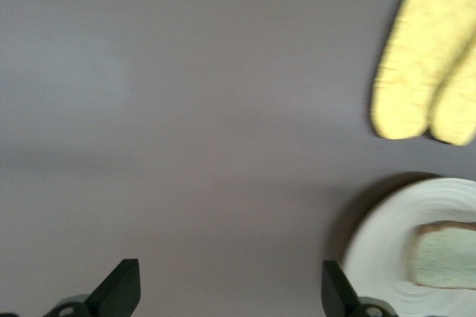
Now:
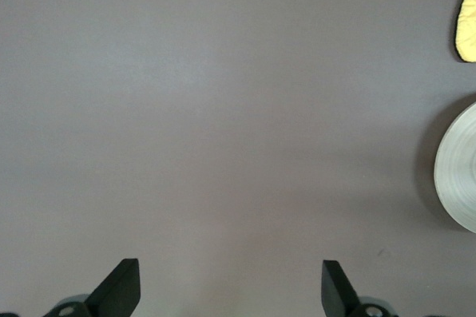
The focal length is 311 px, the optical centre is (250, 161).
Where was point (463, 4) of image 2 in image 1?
[381, 66]
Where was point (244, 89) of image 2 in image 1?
[77, 163]
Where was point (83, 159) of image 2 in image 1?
out of view
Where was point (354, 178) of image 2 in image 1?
[242, 283]
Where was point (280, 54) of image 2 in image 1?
[132, 115]
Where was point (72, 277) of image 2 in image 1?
out of view
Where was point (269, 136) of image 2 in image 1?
[119, 232]
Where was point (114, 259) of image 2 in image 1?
out of view
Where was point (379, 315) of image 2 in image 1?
on the gripper
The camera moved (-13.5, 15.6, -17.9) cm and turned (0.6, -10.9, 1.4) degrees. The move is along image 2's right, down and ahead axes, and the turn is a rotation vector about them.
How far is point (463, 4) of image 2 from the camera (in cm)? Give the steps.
Same point in image 1: (381, 66)
Lens distortion: small
Without the rotation = (381, 66) rotated by (-0.6, 10.9, -1.4) degrees = (454, 55)
Disparity in y = 55 - 4 = 51 px
Pixels from centre = 55 - 161 = -106 px
Depth = (focal length · move down - pixels from centre · move ahead) / disparity = (311 · 15.6 - (-106) · (-17.9)) / 51 = (4851.6 - 1897.4) / 51 = 2954.2 / 51 = 57.9 cm
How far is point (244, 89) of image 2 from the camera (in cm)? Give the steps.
Same point in image 1: (77, 163)
Lens distortion: small
Without the rotation = (77, 163) rotated by (-0.6, 10.9, -1.4) degrees = (148, 169)
Disparity in x = 148 - 244 = -96 px
Pixels from centre = 148 - 250 = -102 px
Depth = (focal length · move right - pixels from centre · move ahead) / disparity = (311 · (-13.5) - (-102) · (-17.9)) / (-96) = (-4198.5 - 1825.8) / (-96) = -6024.3 / (-96) = 62.8 cm
